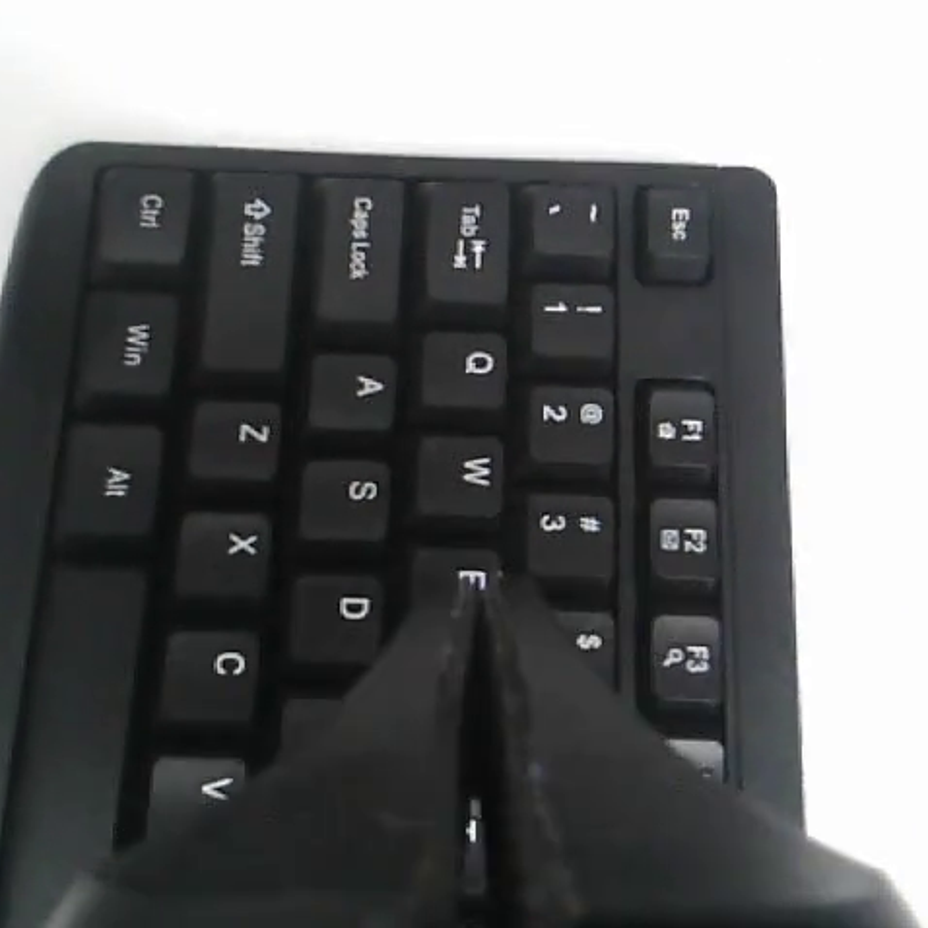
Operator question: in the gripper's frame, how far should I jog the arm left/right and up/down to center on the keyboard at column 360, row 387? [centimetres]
left by 1.8 centimetres, up by 2.4 centimetres
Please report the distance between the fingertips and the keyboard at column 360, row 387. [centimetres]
6.0 centimetres
